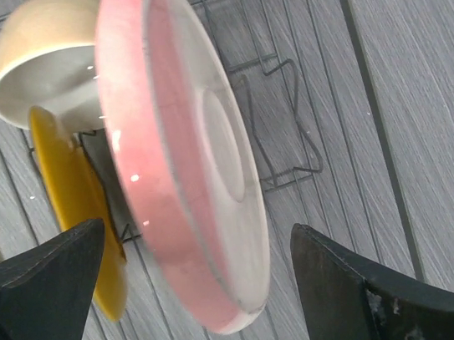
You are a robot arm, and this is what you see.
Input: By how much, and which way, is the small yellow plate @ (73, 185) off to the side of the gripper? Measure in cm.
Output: left: 7 cm
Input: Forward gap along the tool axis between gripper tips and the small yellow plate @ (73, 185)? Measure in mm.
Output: 41 mm
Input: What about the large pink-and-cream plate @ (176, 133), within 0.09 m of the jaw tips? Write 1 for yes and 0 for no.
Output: 1
